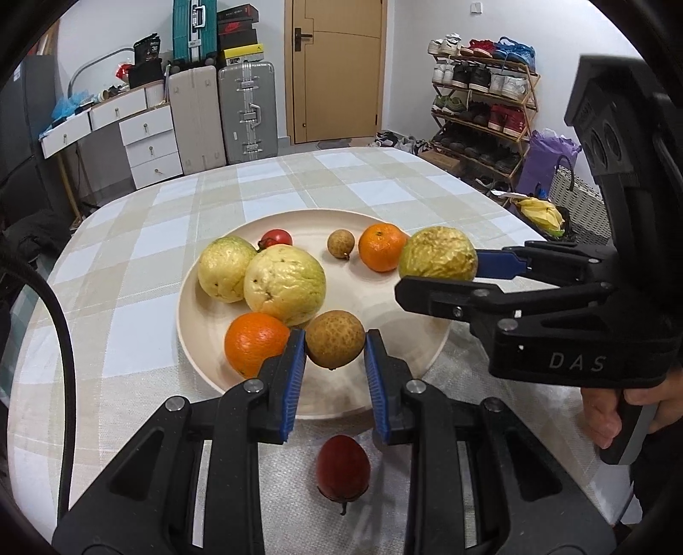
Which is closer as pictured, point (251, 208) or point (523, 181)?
point (251, 208)

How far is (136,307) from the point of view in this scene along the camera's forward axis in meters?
0.22

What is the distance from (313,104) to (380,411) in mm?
2877

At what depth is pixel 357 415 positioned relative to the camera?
0.525ft

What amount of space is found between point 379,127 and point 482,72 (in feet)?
5.82

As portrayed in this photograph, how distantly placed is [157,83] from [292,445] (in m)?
2.17

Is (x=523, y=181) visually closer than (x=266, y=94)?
Yes

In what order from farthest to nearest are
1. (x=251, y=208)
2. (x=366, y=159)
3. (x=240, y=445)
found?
(x=366, y=159), (x=251, y=208), (x=240, y=445)

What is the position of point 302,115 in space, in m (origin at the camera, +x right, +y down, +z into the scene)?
(-0.341, -1.584, 2.379)

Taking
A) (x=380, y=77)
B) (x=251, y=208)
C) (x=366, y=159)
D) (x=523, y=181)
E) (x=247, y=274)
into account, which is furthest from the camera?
(x=380, y=77)

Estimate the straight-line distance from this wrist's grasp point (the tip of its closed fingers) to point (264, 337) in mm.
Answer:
47

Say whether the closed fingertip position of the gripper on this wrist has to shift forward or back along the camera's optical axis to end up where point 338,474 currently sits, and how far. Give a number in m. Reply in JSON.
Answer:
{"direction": "back", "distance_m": 0.026}

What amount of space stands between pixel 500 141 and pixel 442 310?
201.4 cm

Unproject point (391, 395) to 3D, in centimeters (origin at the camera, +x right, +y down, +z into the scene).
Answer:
(1.8, 4.0, 7.4)

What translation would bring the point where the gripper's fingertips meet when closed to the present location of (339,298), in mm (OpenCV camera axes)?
(4, -7, 108)

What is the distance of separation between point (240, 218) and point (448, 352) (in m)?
0.31

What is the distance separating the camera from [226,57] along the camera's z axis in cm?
135.4

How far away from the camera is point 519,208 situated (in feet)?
2.64

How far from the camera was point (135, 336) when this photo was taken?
0.633ft

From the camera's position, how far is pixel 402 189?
43.6cm

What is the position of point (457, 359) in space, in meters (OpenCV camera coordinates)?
(0.102, 0.076, 0.192)

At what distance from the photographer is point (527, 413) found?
0.476 ft

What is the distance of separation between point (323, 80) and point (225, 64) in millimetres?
1146

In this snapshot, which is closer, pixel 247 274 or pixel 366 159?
pixel 247 274

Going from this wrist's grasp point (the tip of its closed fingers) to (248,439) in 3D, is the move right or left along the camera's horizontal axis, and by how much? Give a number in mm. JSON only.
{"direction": "left", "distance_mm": 22}

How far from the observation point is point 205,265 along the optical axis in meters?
0.20

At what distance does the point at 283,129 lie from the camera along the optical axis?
94.82 inches
